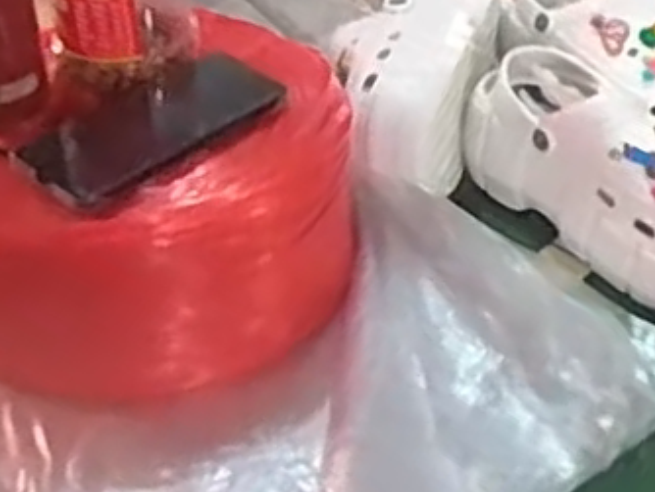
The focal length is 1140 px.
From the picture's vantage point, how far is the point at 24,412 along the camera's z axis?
27.96 inches

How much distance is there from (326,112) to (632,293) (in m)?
0.244

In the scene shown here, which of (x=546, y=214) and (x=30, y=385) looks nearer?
(x=30, y=385)

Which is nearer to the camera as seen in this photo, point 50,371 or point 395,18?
point 50,371

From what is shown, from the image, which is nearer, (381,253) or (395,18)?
(381,253)

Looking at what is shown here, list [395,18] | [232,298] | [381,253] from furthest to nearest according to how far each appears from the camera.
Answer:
1. [395,18]
2. [381,253]
3. [232,298]

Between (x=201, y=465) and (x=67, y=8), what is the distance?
11.46 inches

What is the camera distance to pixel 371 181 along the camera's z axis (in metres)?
0.786

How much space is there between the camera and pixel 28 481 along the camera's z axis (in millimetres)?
659

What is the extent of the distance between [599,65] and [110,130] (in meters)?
0.374

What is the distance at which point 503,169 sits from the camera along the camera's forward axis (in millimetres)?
832

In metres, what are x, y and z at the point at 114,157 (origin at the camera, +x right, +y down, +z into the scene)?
(-0.144, -0.061, 0.781)

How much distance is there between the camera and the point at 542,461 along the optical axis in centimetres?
65.0

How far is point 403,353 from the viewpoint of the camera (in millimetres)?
684

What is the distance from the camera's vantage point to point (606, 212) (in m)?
0.766

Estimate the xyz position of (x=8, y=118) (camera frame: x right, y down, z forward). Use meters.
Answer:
(-0.202, -0.082, 0.733)

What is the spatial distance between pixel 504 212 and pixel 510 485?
269 millimetres

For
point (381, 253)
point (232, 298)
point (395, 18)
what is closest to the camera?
point (232, 298)

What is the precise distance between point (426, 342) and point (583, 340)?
0.315 feet

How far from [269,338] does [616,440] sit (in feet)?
0.740

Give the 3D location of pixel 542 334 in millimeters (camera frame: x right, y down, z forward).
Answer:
(133, 54, 708)

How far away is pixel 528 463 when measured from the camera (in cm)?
65.3
